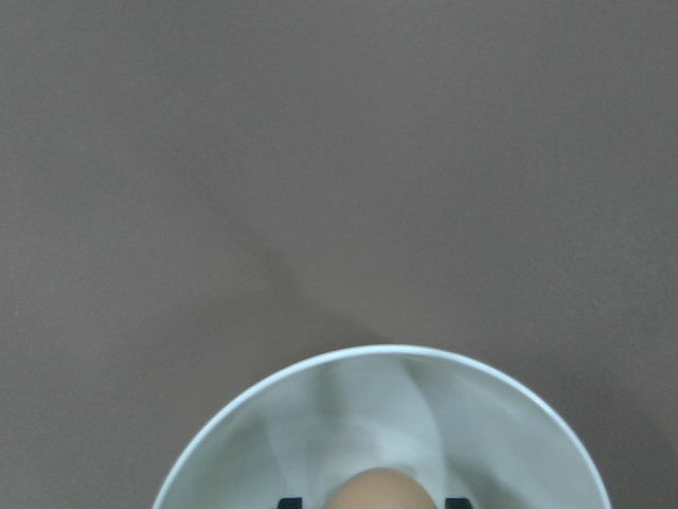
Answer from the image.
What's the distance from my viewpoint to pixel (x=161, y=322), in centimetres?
Approximately 15.9 cm.

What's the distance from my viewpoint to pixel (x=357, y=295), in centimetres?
Approximately 16.2 cm.

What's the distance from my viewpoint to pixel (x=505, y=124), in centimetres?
Approximately 16.3 cm.

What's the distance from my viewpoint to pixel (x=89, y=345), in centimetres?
Approximately 15.8 cm.

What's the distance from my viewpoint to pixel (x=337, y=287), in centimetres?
Approximately 16.2 cm.

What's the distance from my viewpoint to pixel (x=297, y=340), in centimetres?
Approximately 16.2 cm.

